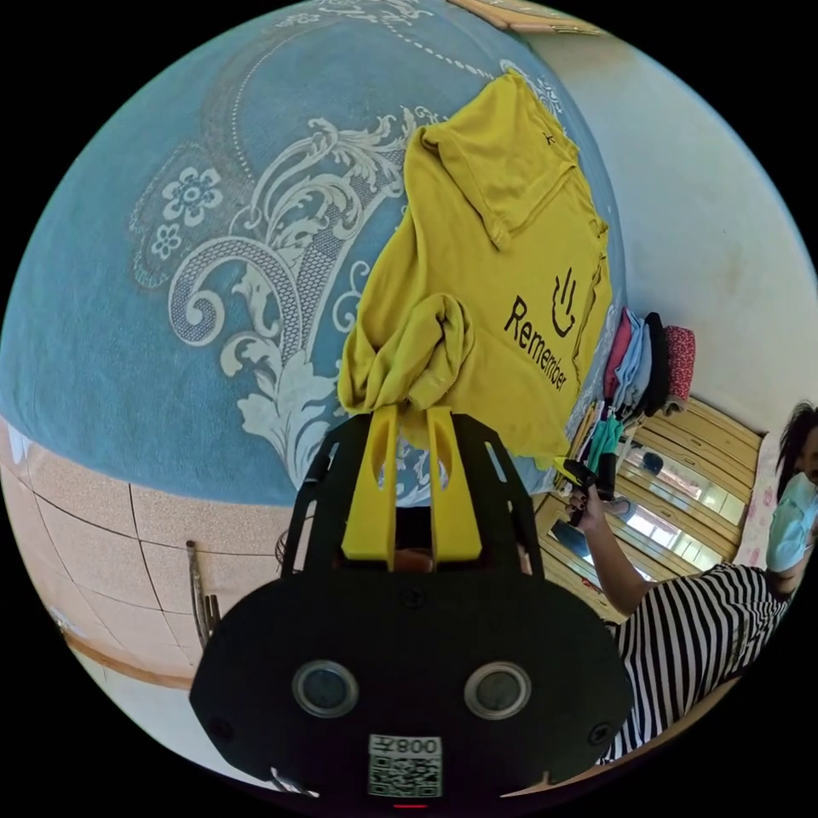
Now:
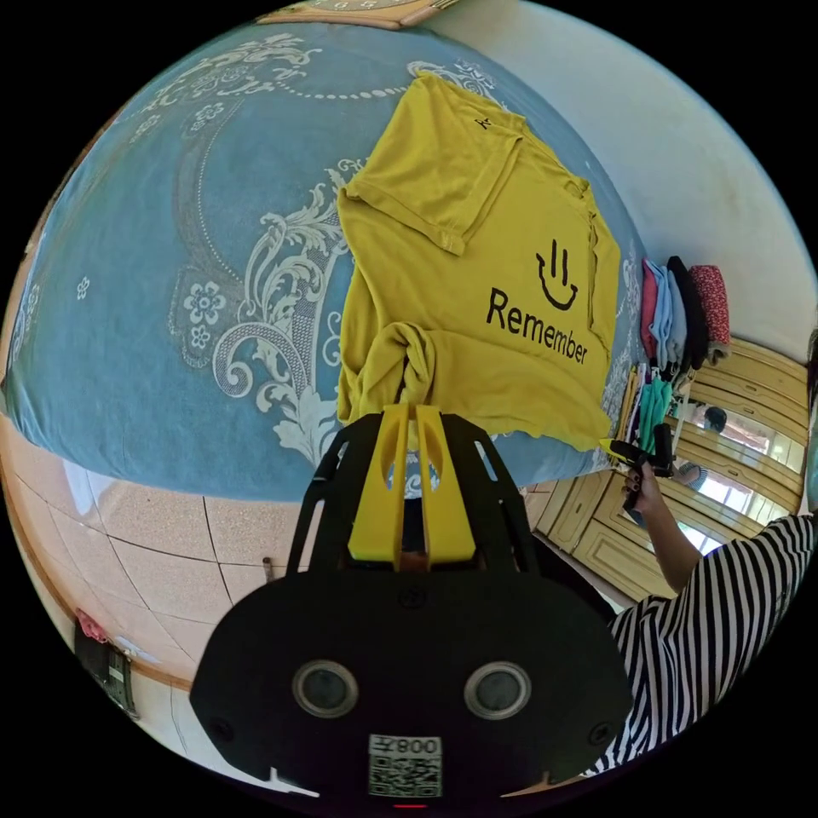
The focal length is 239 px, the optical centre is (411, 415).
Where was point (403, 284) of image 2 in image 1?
[448, 258]
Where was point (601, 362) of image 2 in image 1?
[572, 393]
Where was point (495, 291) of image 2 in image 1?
[519, 300]
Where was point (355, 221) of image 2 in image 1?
[422, 167]
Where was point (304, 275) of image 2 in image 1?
[339, 202]
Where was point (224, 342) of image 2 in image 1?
[198, 257]
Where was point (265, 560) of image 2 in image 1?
[189, 543]
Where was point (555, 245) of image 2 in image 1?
[570, 274]
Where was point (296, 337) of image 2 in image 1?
[302, 278]
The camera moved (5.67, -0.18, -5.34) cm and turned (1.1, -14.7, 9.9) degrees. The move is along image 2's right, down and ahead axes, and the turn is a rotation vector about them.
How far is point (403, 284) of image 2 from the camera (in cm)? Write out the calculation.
In image 1: (448, 258)
Lens distortion: too large to triangulate
Depth ≈ 21.2 cm
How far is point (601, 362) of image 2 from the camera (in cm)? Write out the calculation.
In image 1: (572, 393)
Lens distortion: too large to triangulate
Depth ≈ 46.1 cm
